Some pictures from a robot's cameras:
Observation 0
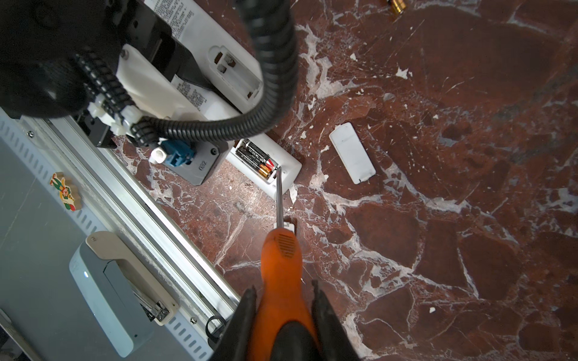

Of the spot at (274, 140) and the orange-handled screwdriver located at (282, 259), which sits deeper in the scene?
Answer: spot at (274, 140)
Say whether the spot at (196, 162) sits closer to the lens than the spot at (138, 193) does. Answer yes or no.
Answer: Yes.
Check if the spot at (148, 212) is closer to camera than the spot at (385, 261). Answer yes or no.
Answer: No.
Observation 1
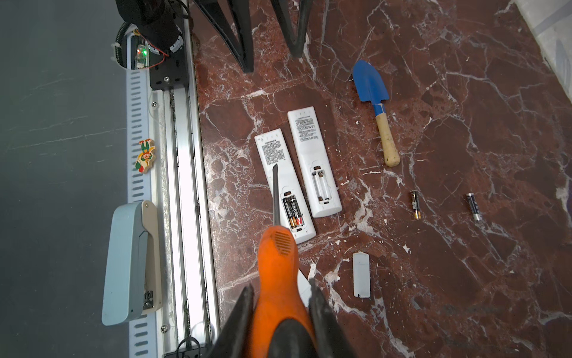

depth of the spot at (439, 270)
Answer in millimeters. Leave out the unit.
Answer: 320
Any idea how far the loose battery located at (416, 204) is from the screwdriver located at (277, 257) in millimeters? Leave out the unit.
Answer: 330
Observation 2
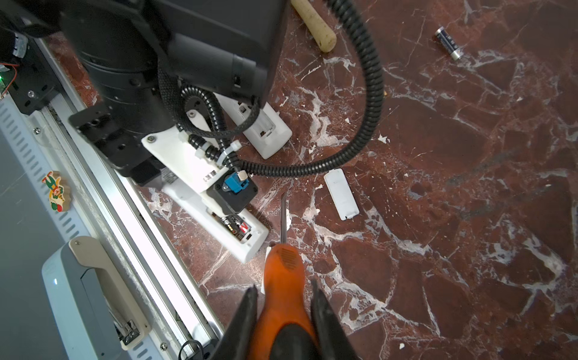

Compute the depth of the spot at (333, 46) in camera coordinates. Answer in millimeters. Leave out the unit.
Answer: 262
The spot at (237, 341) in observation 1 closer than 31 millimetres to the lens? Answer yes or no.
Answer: No.
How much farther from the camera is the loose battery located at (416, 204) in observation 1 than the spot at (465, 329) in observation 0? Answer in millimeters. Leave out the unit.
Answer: 108
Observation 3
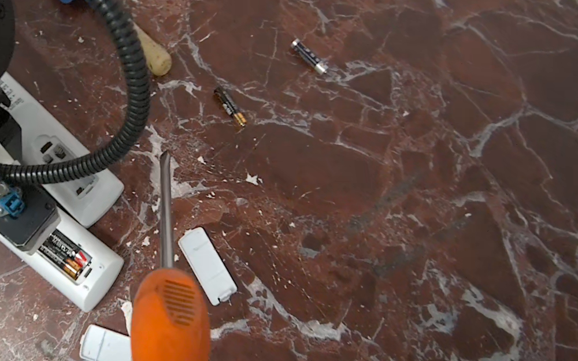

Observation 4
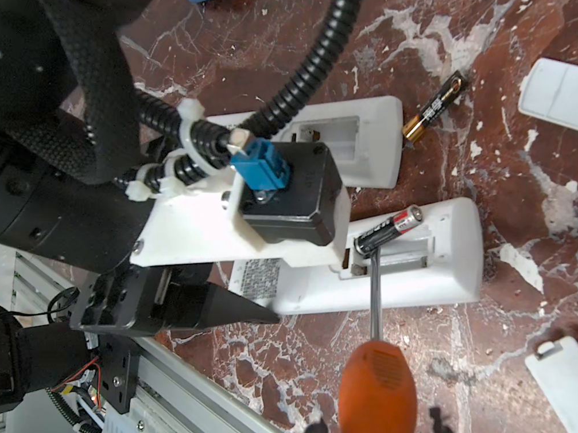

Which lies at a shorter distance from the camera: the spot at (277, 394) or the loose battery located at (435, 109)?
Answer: loose battery located at (435, 109)
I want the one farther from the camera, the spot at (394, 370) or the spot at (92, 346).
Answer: spot at (92, 346)
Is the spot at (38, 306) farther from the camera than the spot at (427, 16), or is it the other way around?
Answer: spot at (38, 306)
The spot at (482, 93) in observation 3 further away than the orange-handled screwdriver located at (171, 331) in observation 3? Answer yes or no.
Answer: Yes.
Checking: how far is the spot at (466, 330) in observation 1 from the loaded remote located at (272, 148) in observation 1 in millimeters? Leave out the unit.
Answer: 395
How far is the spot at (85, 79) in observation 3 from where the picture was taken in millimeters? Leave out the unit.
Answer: 347
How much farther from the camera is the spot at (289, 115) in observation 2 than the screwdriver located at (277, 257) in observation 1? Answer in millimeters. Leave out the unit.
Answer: 179
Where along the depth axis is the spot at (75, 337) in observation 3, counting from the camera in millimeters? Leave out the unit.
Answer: 284
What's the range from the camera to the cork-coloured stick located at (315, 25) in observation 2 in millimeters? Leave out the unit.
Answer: 257
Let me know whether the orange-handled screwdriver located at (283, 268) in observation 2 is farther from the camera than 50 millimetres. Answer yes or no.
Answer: Yes.
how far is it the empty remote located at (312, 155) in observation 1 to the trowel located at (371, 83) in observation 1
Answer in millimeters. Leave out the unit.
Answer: 185
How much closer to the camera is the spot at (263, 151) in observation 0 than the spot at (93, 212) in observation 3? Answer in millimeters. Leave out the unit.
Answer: 77
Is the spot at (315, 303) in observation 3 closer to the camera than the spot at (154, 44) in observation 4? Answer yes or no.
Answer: Yes.
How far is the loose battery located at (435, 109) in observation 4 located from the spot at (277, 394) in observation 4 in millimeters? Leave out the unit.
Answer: 220
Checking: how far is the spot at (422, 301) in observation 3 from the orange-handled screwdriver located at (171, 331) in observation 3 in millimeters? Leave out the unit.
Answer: 324
